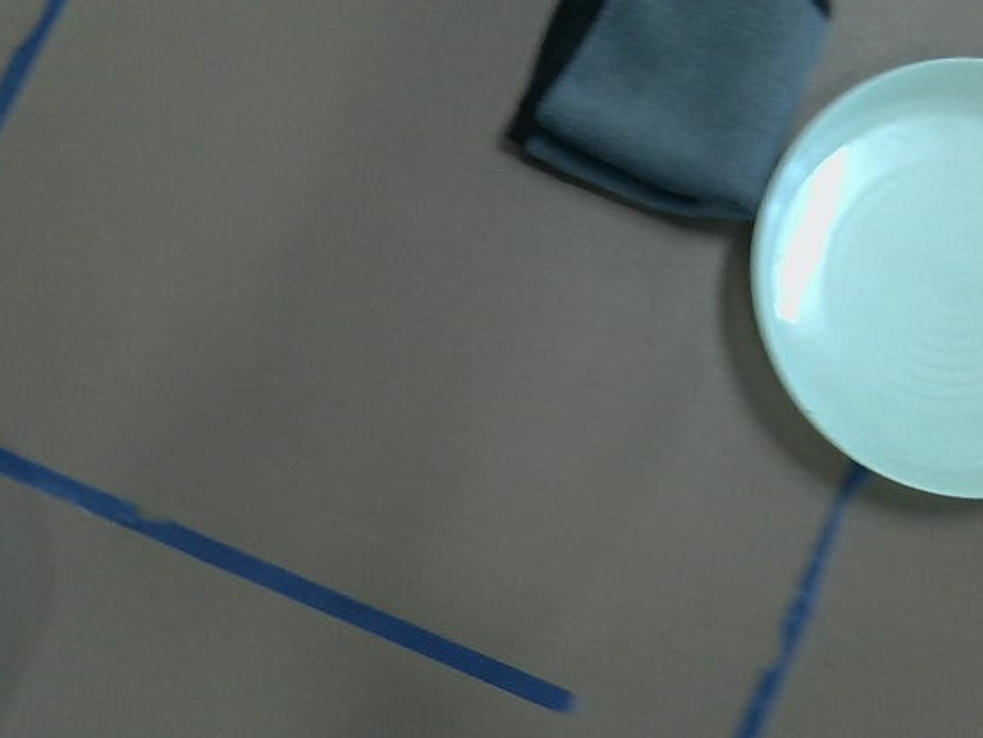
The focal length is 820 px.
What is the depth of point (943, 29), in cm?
36.7
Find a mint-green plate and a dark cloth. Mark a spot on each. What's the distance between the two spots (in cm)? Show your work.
Mint-green plate: pixel (943, 274), depth: about 35.4 cm
Dark cloth: pixel (676, 91), depth: about 33.7 cm
Gap in the image plane: about 13.8 cm
Depth gap = 35.4 - 33.7 = 1.7 cm
Distance = sqrt(gap in the image plane^2 + depth gap^2) = sqrt(13.8^2 + 1.7^2) = 13.9 cm
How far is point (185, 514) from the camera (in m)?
0.33
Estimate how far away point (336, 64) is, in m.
0.35
